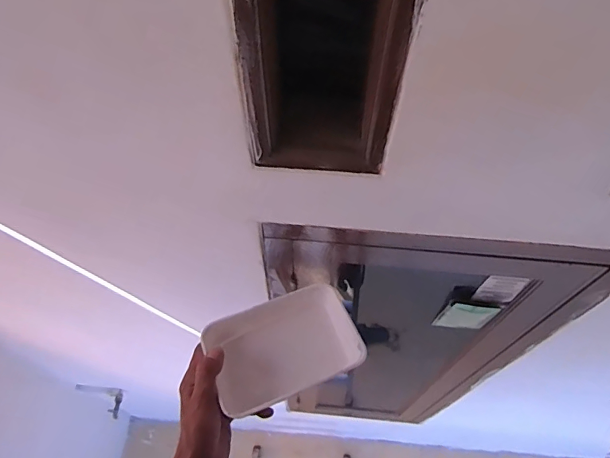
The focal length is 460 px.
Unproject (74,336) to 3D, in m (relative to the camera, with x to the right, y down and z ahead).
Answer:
(-0.875, 0.407, 1.728)

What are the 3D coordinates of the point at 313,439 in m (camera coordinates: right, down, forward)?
(0.048, 1.134, 2.455)

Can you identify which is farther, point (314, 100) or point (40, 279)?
point (40, 279)

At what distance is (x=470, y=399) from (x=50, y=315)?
78.70 inches

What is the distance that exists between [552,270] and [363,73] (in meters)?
0.479

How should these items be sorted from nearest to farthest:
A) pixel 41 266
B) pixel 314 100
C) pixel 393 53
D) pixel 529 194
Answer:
pixel 393 53
pixel 314 100
pixel 529 194
pixel 41 266

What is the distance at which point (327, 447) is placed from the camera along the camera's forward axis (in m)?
2.434

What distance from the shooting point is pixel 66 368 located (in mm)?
1756

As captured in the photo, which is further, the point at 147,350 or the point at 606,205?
the point at 147,350

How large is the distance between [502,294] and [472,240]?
0.754 feet

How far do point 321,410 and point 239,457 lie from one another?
0.499 metres

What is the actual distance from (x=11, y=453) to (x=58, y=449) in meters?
0.175

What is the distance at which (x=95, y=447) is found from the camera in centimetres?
193.4

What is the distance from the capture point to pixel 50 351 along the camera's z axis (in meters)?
1.675

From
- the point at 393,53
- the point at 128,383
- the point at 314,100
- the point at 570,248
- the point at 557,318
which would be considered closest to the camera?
the point at 393,53

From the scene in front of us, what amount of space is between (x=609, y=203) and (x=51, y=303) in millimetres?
1660

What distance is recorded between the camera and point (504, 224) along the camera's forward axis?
0.631 meters

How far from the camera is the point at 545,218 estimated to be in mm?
614

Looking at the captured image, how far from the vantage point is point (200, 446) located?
468mm

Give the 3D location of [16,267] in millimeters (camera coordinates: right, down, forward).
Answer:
(-889, 119, 1407)

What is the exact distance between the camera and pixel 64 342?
5.604 feet

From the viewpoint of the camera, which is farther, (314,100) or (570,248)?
(570,248)

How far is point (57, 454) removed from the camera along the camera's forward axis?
5.970 feet
